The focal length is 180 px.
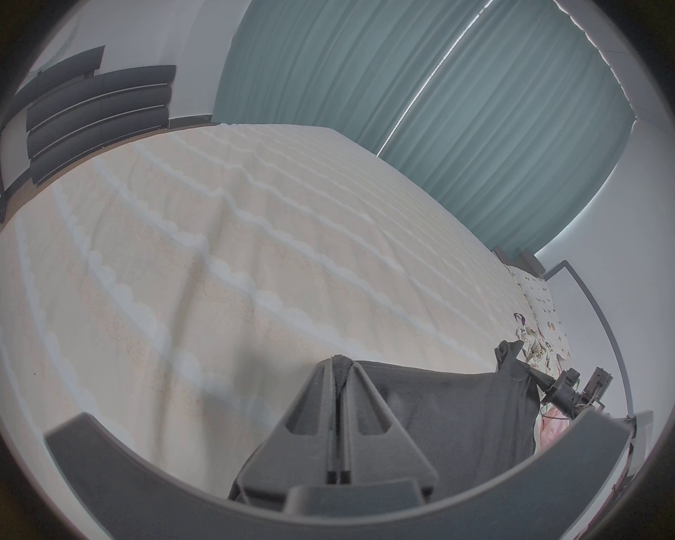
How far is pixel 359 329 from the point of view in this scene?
0.178m

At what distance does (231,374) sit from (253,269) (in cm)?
9.3

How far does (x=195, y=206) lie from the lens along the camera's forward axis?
0.171 metres

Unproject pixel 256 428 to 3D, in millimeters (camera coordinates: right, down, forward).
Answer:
(-53, 103, 90)

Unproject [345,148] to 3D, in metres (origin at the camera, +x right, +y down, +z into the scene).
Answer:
(0.035, -0.534, 0.709)

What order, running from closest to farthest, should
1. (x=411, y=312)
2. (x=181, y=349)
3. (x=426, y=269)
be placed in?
(x=181, y=349) < (x=411, y=312) < (x=426, y=269)

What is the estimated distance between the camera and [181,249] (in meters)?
0.136

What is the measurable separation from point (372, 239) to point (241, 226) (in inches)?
7.82

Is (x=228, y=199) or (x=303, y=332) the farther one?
(x=228, y=199)

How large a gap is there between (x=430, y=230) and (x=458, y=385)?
0.443 meters

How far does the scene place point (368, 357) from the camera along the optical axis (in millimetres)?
163

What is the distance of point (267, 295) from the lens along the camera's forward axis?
15.4cm

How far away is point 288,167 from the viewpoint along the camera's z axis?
33.2 centimetres

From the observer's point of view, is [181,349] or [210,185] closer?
[181,349]

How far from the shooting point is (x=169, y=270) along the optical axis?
0.120 metres

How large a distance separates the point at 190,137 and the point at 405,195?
26.40 inches

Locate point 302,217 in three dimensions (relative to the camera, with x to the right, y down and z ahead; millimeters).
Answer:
(-47, -73, 246)

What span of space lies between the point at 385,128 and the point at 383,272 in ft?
4.452

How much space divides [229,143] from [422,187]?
4.507ft

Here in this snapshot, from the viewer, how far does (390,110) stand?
3.290ft

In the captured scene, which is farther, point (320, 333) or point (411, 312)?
point (411, 312)

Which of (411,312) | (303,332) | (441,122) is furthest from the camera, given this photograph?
(441,122)

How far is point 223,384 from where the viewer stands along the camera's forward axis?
0.098 meters
